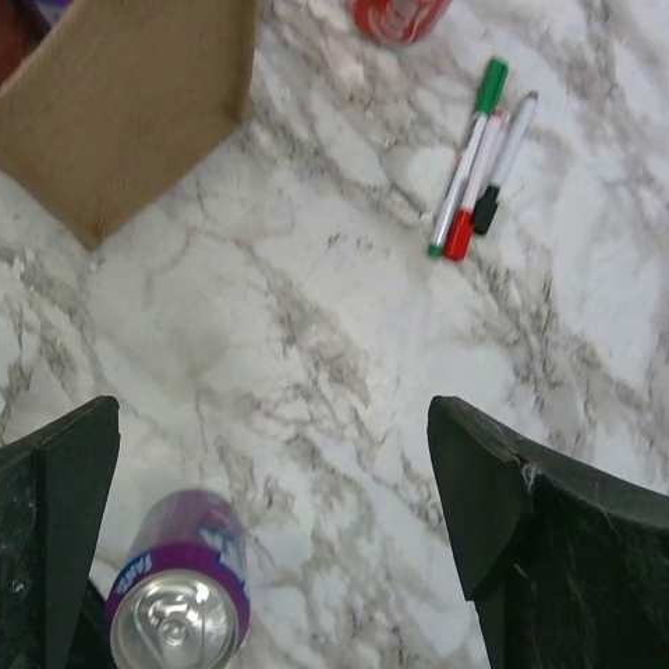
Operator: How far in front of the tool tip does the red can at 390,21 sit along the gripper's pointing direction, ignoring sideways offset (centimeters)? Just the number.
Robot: 27.3
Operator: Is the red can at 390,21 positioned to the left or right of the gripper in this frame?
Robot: right
